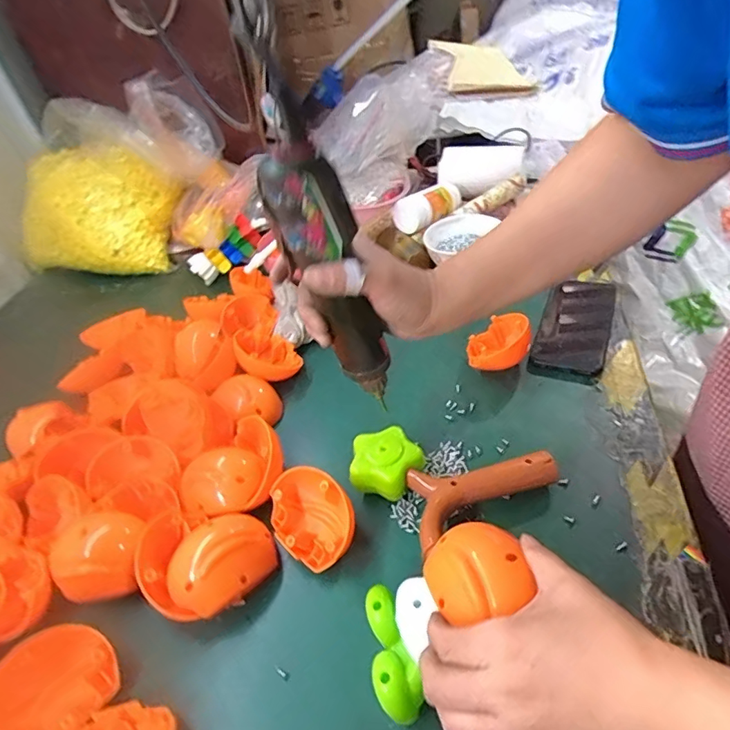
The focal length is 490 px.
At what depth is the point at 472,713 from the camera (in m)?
0.26

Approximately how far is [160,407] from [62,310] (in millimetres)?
411

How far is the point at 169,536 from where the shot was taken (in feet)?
1.37

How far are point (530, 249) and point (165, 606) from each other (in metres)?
0.39

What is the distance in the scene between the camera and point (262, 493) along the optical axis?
1.481 ft

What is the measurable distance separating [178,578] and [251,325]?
0.38 meters

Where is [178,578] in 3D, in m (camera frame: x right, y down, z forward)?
(-0.146, 0.167, 0.388)

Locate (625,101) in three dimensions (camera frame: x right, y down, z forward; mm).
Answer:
(156, -157, 295)

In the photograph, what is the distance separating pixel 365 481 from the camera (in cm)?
44.4

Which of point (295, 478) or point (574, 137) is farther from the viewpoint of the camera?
point (574, 137)

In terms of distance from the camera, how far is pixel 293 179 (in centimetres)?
28.5

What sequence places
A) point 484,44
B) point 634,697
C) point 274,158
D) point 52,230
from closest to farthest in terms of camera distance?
1. point 634,697
2. point 274,158
3. point 52,230
4. point 484,44

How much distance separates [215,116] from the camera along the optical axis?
1017mm

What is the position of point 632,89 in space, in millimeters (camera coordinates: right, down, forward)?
(153, -158, 283)

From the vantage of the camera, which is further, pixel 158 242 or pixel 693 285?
pixel 693 285

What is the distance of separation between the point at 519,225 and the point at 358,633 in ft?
1.09

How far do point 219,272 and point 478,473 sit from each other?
0.57 metres

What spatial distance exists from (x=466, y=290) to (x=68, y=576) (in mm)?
386

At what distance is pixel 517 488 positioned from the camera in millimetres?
428

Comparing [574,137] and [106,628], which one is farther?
[574,137]

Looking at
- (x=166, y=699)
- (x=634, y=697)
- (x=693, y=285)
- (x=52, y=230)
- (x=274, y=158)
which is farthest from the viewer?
(x=693, y=285)

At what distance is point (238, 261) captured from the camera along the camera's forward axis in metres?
0.82

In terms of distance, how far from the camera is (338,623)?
15.37 inches
